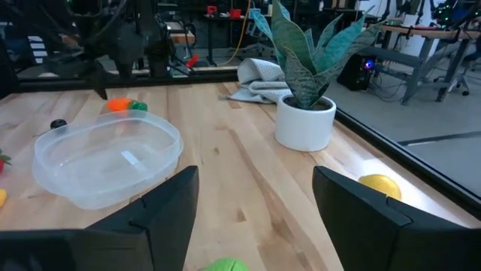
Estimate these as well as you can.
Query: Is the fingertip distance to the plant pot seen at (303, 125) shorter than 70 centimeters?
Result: yes
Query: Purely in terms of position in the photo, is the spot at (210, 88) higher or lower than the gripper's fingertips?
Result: higher
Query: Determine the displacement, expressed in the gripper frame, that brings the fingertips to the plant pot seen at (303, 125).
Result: right 9.2 centimeters, then down 7.0 centimeters, then forward 28.0 centimeters
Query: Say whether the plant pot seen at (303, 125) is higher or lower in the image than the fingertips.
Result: higher
